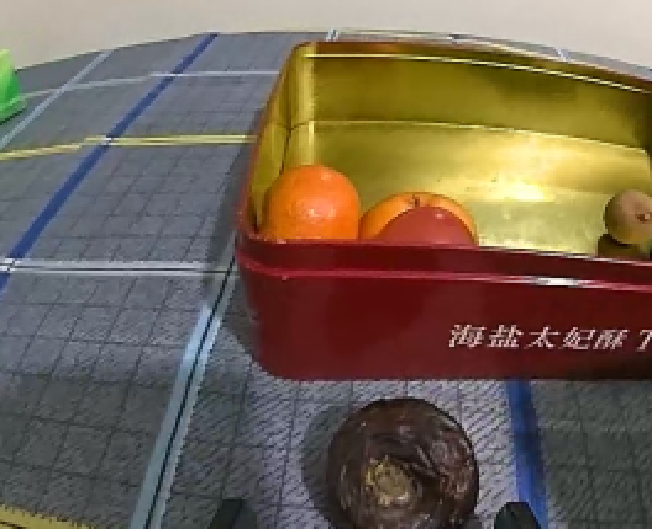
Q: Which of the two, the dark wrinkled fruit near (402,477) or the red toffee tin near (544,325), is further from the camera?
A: the red toffee tin
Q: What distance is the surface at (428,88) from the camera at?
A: 28.0 cm
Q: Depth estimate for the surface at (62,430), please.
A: 15.0 cm
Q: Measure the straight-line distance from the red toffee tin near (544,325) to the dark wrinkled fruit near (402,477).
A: 6.4 cm
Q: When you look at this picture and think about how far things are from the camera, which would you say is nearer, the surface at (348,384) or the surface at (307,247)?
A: the surface at (307,247)
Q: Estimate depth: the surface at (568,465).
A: 13.6 cm
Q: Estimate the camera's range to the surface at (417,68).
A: 27.3 cm
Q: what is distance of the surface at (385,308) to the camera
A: 14.3 cm
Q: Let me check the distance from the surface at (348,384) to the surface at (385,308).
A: 3.3 cm
